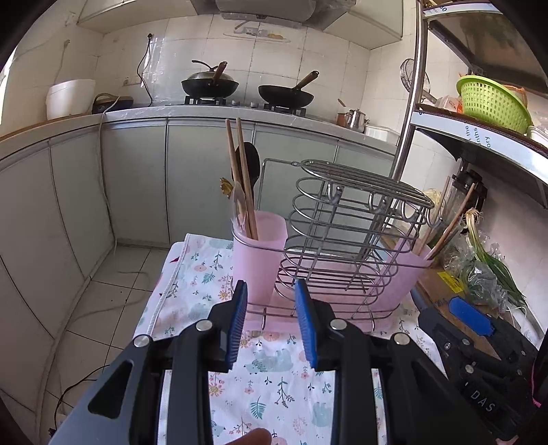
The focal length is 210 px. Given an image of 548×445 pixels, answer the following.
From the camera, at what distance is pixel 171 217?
980 mm

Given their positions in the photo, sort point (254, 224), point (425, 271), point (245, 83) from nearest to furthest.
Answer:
1. point (254, 224)
2. point (425, 271)
3. point (245, 83)

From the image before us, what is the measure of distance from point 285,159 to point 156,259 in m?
0.845

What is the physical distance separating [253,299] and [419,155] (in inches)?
40.41

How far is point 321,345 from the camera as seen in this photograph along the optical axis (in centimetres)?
7.4

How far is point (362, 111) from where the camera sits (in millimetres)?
1246

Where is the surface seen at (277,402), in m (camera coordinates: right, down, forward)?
(0.006, 0.210, 0.200)

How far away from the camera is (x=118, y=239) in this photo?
99.6 centimetres

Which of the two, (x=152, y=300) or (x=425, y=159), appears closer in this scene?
(x=152, y=300)

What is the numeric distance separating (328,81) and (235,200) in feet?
4.811

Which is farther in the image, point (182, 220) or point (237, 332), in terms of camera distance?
point (182, 220)

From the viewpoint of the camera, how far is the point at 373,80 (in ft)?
3.503

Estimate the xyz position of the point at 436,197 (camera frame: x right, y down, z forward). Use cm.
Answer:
(45.9, -10.1, 45.4)

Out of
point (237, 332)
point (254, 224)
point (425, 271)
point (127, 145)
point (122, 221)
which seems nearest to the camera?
point (237, 332)

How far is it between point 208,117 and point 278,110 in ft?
1.472

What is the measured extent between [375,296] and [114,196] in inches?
46.24

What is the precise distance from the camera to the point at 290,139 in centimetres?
86.4

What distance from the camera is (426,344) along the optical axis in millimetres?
272

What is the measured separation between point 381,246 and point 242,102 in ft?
4.033

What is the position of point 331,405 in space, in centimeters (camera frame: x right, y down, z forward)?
(7.6, 22.3, 19.9)

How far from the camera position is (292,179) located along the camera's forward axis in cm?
96.5

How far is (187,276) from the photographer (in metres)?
0.345

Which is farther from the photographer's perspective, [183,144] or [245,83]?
[245,83]
